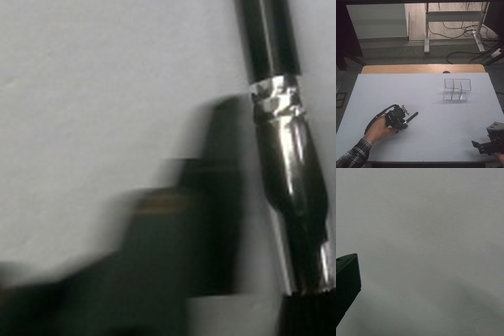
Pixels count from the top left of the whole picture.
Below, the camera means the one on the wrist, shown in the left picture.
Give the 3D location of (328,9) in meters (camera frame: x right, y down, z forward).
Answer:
(0.037, -0.037, 0.103)

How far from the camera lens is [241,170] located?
8.0 cm

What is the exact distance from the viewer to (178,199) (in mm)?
78

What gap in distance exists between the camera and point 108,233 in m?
0.114

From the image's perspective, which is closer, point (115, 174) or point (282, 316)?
point (282, 316)

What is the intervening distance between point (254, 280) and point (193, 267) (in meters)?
0.045

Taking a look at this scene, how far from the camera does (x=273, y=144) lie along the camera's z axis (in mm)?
89

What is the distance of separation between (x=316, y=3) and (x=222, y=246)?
0.200ft

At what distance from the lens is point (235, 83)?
107mm

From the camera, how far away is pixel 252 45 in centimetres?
9.8

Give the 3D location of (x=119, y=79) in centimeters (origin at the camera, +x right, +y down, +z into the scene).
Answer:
(-1.0, -2.1, 11.3)

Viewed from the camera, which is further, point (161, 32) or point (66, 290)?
point (161, 32)

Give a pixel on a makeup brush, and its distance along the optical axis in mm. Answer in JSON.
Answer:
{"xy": [290, 138], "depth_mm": 88}

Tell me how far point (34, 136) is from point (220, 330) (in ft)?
0.206

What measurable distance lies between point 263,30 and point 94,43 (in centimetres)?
4.1

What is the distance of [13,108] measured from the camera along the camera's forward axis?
118 mm

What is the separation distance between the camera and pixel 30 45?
0.383 feet

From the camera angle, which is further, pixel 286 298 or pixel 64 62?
pixel 64 62
